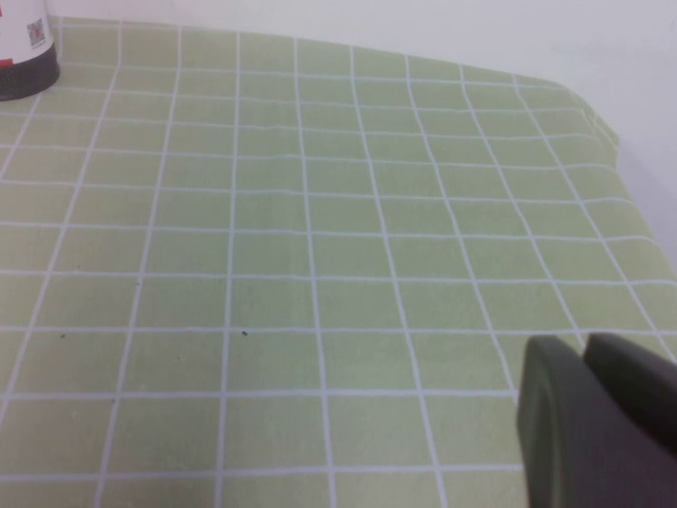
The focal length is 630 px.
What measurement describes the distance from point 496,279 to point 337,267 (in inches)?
3.89

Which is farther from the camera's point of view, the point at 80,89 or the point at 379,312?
the point at 80,89

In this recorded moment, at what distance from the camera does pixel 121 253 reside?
36.8cm

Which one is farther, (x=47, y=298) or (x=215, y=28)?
(x=215, y=28)

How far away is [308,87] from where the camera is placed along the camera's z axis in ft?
1.708

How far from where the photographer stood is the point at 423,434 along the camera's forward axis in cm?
30.7

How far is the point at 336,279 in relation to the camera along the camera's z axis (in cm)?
37.5

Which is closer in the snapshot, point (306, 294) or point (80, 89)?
point (306, 294)

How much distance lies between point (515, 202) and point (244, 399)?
25.0 cm

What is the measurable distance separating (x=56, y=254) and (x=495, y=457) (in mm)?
258

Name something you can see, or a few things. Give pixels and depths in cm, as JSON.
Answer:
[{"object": "mat", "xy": [266, 274], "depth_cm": 37.0}]

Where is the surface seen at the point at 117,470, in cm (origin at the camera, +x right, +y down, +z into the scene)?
(-9.0, 8.9, 27.4)

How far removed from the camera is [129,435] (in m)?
0.286

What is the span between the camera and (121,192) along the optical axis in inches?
16.05

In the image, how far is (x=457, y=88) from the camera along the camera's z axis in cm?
54.3

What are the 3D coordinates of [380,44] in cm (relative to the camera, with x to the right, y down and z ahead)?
(4.4, -18.6, 54.9)

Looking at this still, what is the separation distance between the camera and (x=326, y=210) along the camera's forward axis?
1.377 feet

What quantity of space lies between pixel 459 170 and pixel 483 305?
13.3 centimetres
